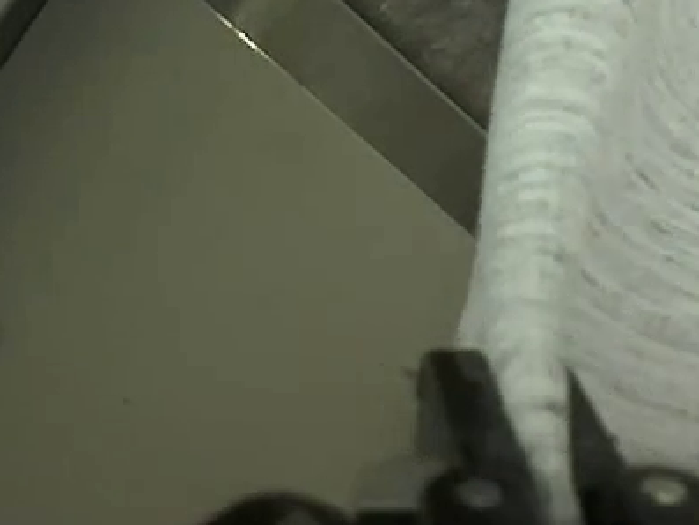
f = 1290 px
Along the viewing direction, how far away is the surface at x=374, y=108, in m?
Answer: 2.375
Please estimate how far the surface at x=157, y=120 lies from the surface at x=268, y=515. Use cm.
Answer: 201.0
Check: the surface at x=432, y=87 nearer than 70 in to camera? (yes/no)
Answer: No.
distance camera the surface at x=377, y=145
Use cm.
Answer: 235.4
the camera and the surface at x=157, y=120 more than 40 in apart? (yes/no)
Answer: Yes.
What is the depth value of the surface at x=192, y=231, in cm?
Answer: 206.2
